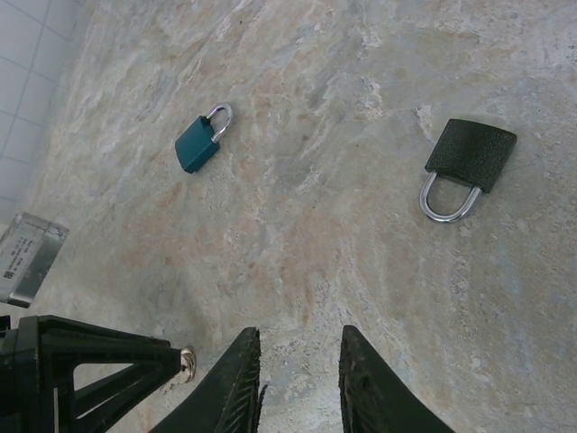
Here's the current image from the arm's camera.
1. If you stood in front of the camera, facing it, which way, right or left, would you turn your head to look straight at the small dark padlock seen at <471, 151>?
left
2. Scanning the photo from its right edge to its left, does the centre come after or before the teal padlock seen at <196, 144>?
before
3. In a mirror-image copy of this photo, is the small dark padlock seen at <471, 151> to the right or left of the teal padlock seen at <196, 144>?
left
